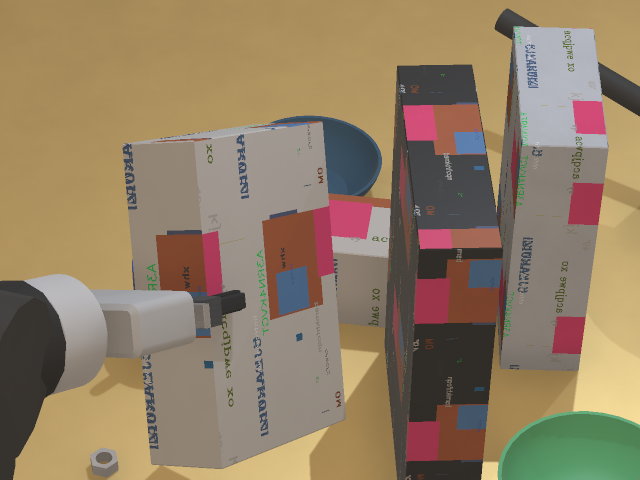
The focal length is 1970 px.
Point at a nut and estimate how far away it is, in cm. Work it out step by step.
Position in the image: (101, 457)
Endpoints: (91, 464), (117, 460)
Apparent size = √((117 - 91)² + (464 - 460)²) = 26 px
Real size ≈ 1.9 cm
Depth = focal length × real size / apparent size = 1970 × 1.9 / 26 = 144.0 cm
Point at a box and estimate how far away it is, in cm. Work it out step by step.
Position in the image: (257, 248)
Endpoints: (222, 129), (251, 456)
Apparent size = √((251 - 222)² + (456 - 129)²) = 328 px
Real size ≈ 21.7 cm
Depth = focal length × real size / apparent size = 1970 × 21.7 / 328 = 130.3 cm
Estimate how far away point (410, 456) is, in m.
1.38
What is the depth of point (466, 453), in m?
1.38
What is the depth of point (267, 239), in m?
1.31
